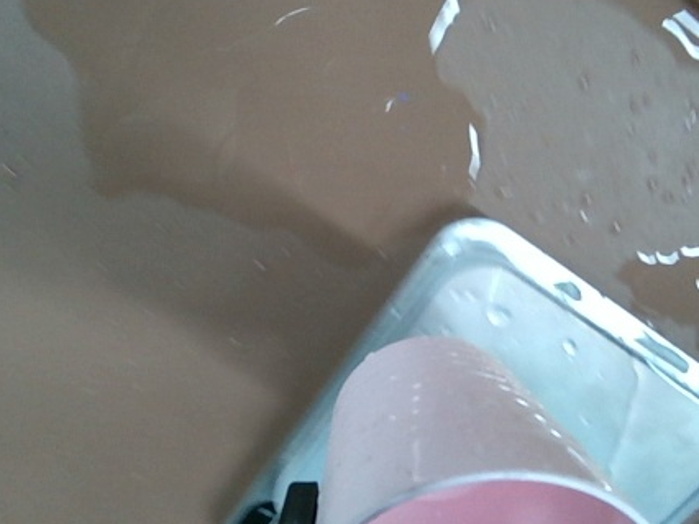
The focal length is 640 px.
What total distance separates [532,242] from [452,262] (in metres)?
0.05

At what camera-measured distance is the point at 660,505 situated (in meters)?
0.24

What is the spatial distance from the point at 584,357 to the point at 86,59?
0.728 ft

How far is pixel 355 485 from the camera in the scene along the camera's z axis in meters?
0.12

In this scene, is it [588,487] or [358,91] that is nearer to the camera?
[588,487]

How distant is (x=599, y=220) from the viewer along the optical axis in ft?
0.83

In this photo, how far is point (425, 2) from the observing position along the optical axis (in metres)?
0.24

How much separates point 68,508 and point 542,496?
0.835 feet

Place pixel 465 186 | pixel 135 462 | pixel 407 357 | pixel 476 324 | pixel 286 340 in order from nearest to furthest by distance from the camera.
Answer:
pixel 407 357 < pixel 476 324 < pixel 465 186 < pixel 286 340 < pixel 135 462

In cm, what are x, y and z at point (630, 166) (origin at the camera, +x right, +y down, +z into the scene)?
(10.9, -3.7, 24.6)

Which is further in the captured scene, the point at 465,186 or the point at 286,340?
the point at 286,340

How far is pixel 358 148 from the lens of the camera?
0.834 feet

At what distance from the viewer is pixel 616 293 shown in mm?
260

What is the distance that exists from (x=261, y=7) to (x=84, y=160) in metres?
0.10

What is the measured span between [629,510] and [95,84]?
240 millimetres

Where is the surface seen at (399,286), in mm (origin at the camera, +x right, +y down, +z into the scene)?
(21, 11, 268)

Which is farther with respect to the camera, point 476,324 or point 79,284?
point 79,284

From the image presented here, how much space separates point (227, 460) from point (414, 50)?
0.20 meters

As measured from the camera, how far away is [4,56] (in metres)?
0.26

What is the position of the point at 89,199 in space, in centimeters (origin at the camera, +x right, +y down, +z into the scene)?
(-10.9, -2.6, 27.1)

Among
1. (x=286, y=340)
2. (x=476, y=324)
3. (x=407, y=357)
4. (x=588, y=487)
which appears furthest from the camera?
(x=286, y=340)

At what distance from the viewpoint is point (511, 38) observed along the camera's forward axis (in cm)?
23.8

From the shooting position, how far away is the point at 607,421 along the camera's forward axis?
0.23m
